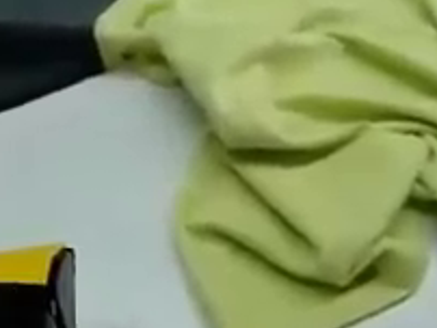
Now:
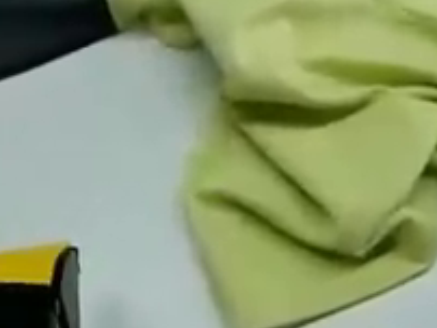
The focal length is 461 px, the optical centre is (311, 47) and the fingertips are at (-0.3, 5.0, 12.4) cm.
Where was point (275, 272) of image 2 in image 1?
[262, 301]
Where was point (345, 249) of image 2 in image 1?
[328, 278]
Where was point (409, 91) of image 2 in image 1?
[389, 126]
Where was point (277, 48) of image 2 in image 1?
[258, 90]
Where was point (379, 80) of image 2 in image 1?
[360, 116]
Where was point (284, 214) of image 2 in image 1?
[271, 246]
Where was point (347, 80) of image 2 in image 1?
[328, 117]
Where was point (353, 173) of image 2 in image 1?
[336, 206]
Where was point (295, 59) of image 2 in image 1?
[276, 101]
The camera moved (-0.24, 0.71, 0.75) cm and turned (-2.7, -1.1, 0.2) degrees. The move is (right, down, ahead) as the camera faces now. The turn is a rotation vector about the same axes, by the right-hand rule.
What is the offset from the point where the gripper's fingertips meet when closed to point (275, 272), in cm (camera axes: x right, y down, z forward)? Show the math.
In image 1: (262, 301)
Lens distortion: too large to triangulate
Depth ≈ 14.1 cm
Right of the camera ≈ -1.2 cm
Down from the camera ≈ 7.6 cm
Offset = (right, down, depth) − fingertips = (-1.2, 7.6, 14.1) − (-0.3, 5.0, 12.4) = (-0.9, 2.6, 1.7) cm
Is that point where the fingertips would close? no
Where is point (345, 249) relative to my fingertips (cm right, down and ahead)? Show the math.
In image 1: (328, 278)
Lens distortion: too large to triangulate
Depth ≈ 14.5 cm
Right of the camera ≈ 1.1 cm
Down from the camera ≈ 6.8 cm
Offset = (right, down, depth) − fingertips = (1.1, 6.8, 14.5) − (-0.3, 5.0, 12.4) = (1.4, 1.8, 2.1) cm
Is that point where the fingertips would close? no
